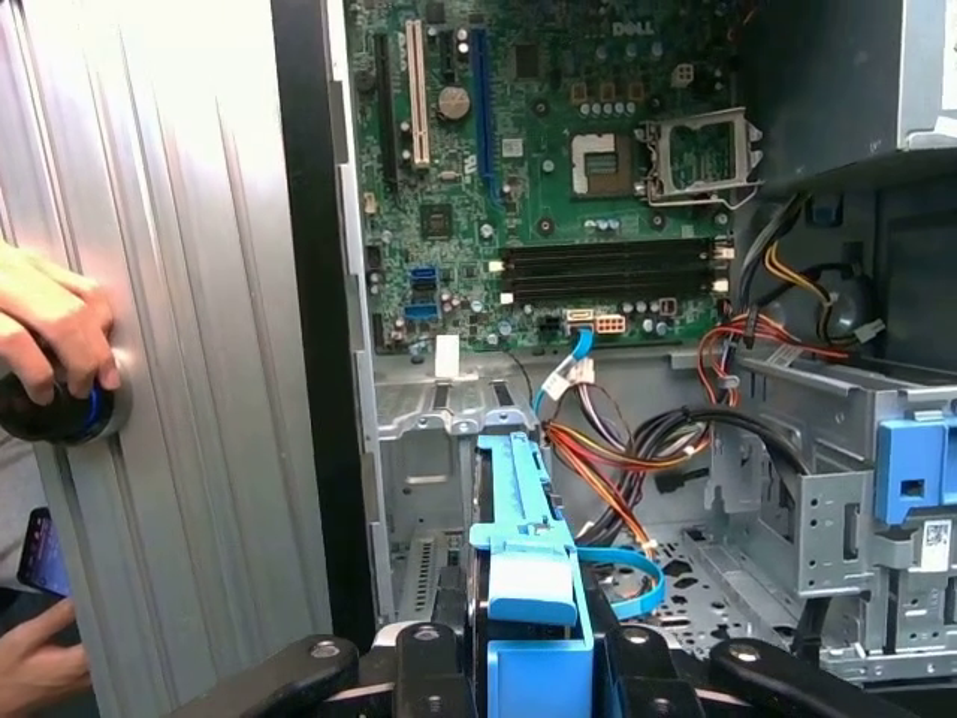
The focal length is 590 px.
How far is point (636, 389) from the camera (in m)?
0.426
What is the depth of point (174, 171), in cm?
39.8
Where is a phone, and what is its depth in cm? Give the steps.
Location: (41, 572)
Edges: (30, 514), (45, 590)
Size in pixels = √((45 − 30)² + (590 − 514)²) = 77 px
Physical size ≈ 7.7 cm
Distance = focal length × physical size / size in pixels = 590 × 7.7 / 77 = 59.0 cm
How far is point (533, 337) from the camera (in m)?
0.403
